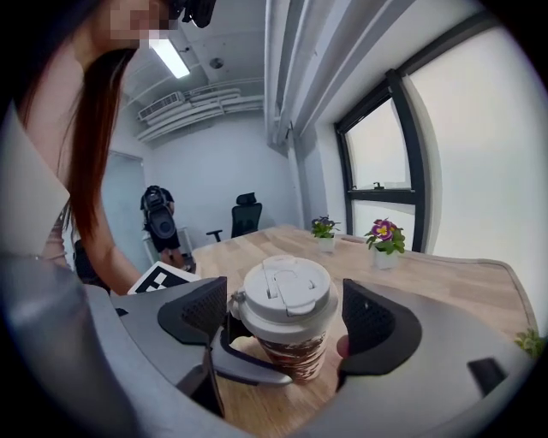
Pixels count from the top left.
Q1. What's the distance to the spot at (210, 174) from the camera position (m)? Answer in a sentence.
A1. Looking through the camera, the spot at (210, 174) is about 2.3 metres away.

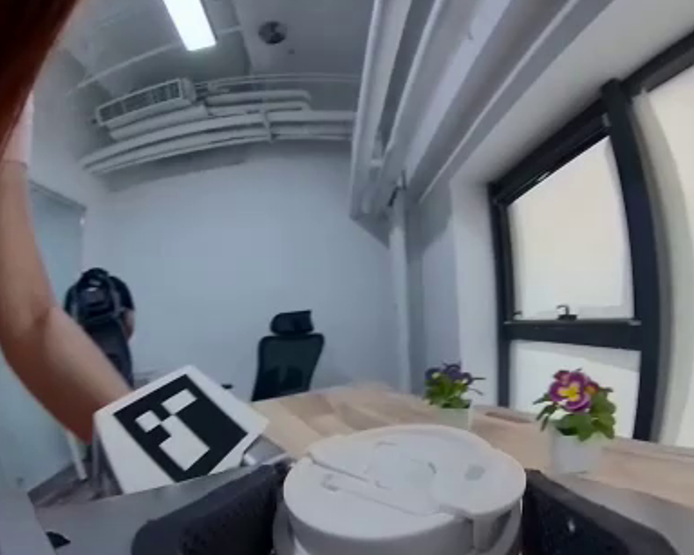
Q2. What's the distance to the spot at (416, 217) from the camera position (m)? Answer in a sentence.
A2. Looking through the camera, the spot at (416, 217) is about 2.2 metres away.

